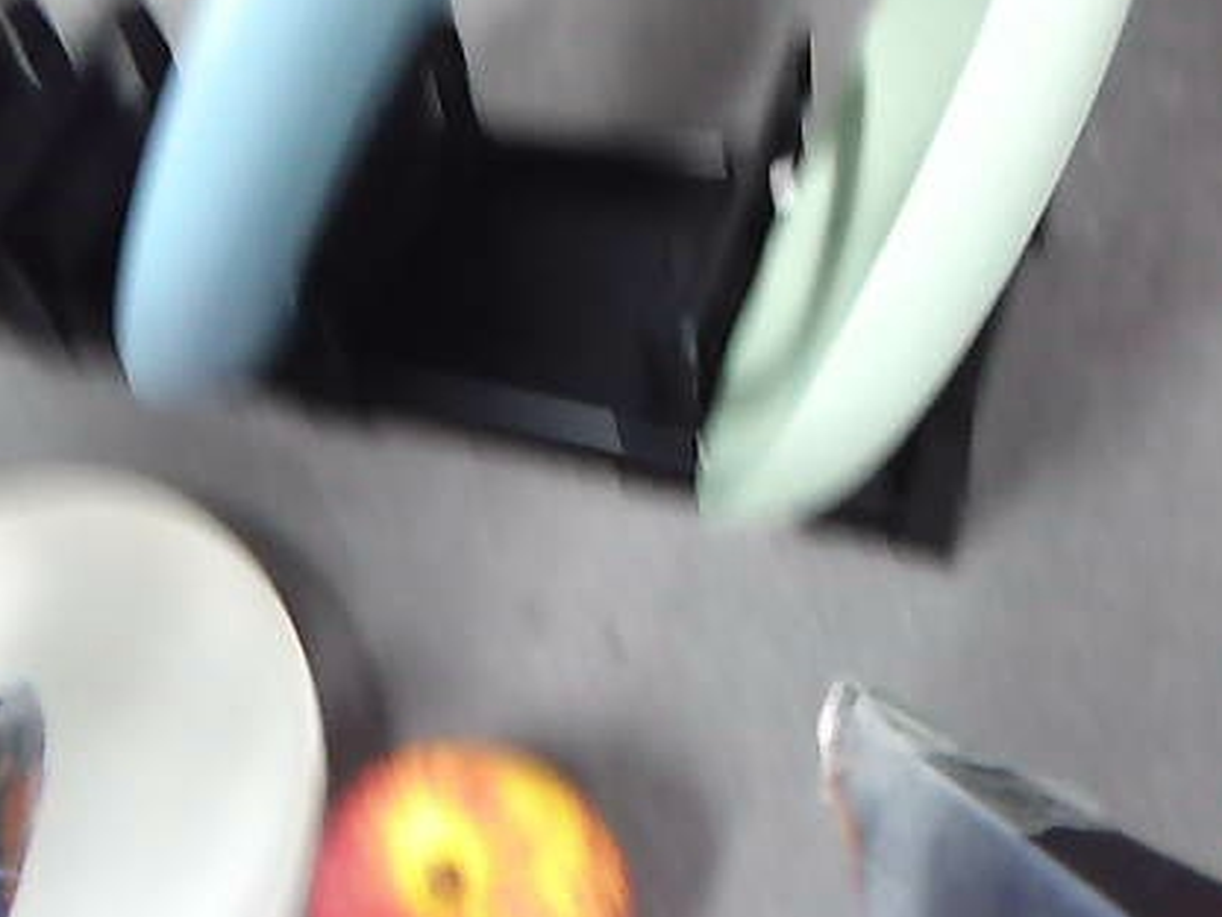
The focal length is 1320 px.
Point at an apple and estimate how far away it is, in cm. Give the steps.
Position in the image: (465, 900)
Opposite edges: (313, 892), (633, 905)
Size in pixels = √((633 - 313)² + (905 - 892)²) = 320 px
Actual size ≈ 7.0 cm
Distance from the camera = focal length × actual size / size in pixels = 1320 × 7.0 / 320 = 28.9 cm
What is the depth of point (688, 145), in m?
0.44
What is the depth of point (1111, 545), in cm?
34.0
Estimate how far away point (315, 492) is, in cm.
41.6
